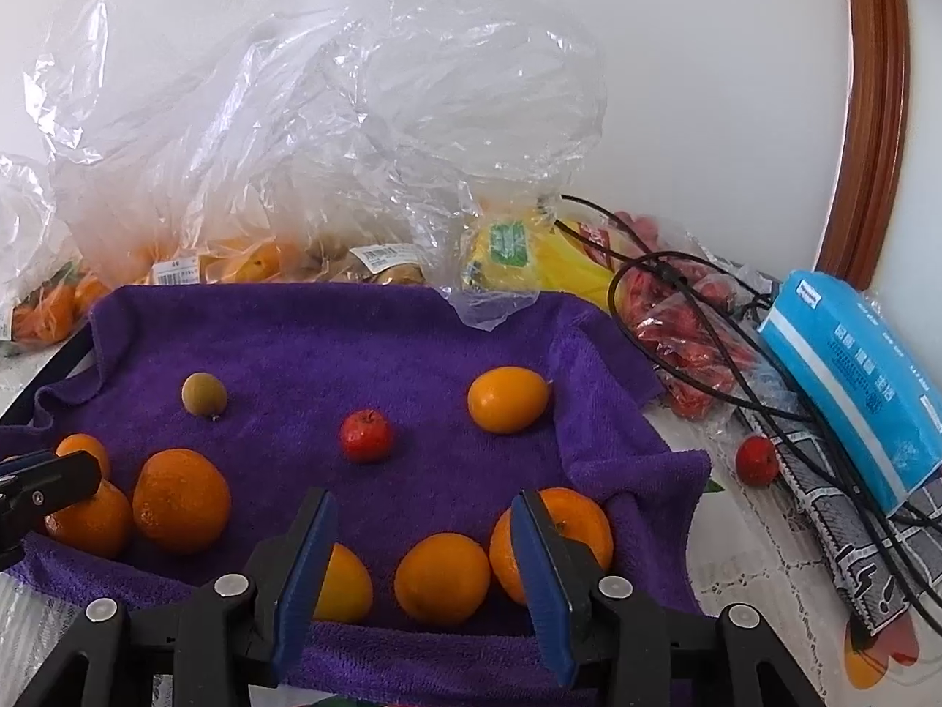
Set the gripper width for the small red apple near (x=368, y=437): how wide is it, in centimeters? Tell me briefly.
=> About 2.4 cm, judging by the image.
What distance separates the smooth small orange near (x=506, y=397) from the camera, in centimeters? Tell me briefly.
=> The depth is 20.8 cm.
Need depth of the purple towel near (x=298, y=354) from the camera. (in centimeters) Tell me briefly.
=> About 27.1 cm.
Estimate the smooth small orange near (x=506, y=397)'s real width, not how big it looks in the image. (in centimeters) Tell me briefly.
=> Roughly 3.9 cm.
